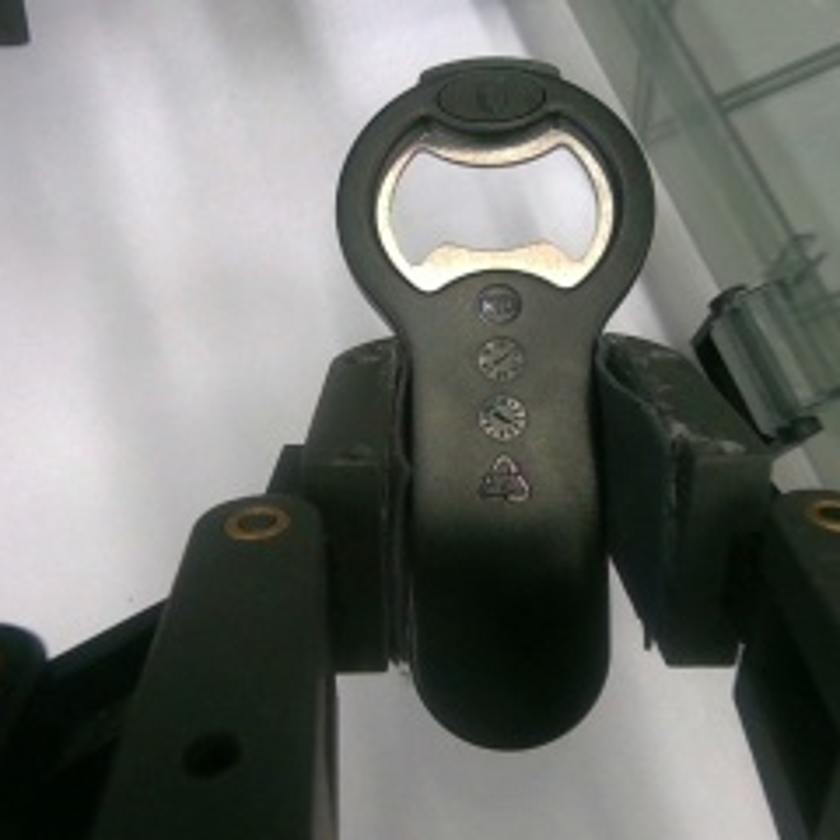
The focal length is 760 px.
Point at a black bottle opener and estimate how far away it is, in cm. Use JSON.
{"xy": [495, 316], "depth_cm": 9.2}
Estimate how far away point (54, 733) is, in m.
0.060
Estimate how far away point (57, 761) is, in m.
0.060
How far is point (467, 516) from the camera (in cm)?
8.8
